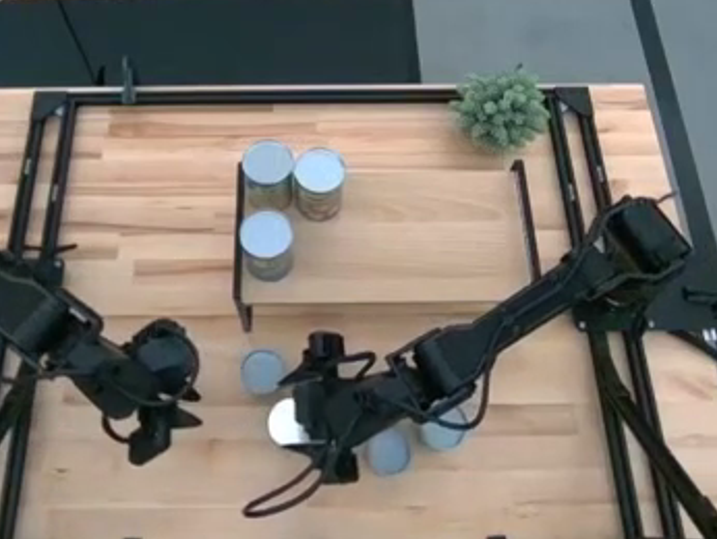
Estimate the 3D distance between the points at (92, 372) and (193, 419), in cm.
20.7
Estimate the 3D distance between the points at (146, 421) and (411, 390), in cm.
29.9
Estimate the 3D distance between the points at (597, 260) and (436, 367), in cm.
20.1
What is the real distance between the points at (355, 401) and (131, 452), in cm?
25.8
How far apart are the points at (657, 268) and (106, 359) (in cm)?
56.7
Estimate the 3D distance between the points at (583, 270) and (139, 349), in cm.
49.7
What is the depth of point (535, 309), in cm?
67.2
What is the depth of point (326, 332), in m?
0.832
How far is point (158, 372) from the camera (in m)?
0.747
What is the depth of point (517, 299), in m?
0.683
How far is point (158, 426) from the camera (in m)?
0.733
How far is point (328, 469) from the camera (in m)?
0.768
